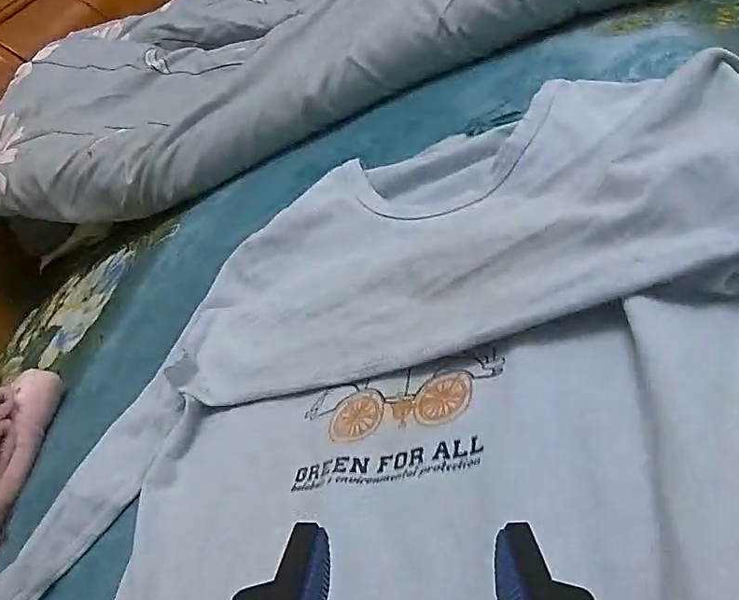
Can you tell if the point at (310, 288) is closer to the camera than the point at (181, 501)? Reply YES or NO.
NO.
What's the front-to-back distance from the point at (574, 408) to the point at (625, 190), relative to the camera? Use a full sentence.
The extra depth of the point at (625, 190) over the point at (574, 408) is 3.5 cm.
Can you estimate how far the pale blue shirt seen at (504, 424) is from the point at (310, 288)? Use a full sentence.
A string stretched from the point at (310, 288) to the pale blue shirt seen at (504, 424) would measure 17.5 cm.
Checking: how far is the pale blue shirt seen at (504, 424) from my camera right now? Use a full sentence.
The pale blue shirt seen at (504, 424) lies at roughly 18.9 cm from the camera.
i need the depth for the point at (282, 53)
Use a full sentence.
From where the picture was taken, the point at (282, 53) is about 66.2 cm away.
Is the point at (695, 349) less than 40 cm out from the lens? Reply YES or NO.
YES.
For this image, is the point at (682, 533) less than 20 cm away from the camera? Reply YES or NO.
YES.
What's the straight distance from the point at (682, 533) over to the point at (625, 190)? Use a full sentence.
From the point at (682, 533) to the point at (625, 190) it is 13.7 cm.
